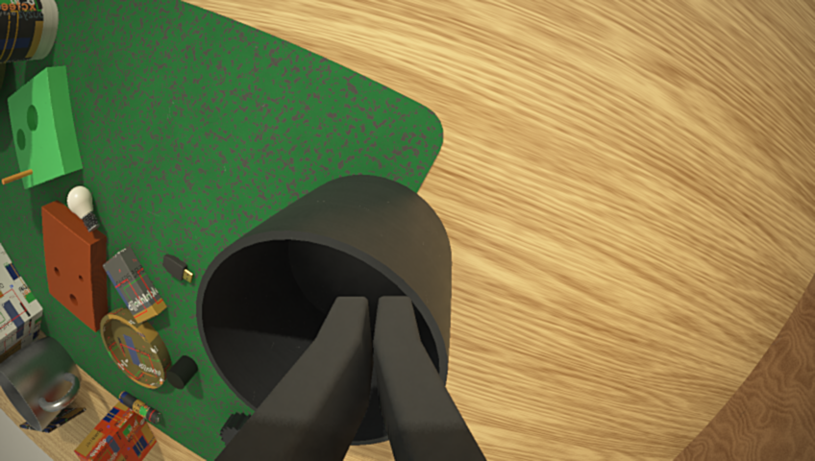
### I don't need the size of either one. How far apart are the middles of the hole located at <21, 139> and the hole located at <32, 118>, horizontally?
3.1 cm

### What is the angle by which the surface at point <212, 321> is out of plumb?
1 deg

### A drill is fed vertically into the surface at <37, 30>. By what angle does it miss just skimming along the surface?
0 deg

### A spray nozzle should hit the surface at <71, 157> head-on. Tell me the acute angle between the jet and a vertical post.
90 deg

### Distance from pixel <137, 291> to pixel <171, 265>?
4.2 cm

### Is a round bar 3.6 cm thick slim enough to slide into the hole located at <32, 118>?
No

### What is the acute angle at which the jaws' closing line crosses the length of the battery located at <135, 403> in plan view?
18 deg

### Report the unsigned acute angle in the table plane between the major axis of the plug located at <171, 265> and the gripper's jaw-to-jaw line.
29 deg

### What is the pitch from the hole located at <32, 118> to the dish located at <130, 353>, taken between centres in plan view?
21.2 cm

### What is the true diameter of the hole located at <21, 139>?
1.9 cm

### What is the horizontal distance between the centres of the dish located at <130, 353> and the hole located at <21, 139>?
20.7 cm

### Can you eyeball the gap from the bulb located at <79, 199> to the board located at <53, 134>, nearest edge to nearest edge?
1.2 cm

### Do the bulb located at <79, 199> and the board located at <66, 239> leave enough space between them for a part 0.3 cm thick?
Yes

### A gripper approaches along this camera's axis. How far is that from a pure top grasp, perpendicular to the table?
22 deg

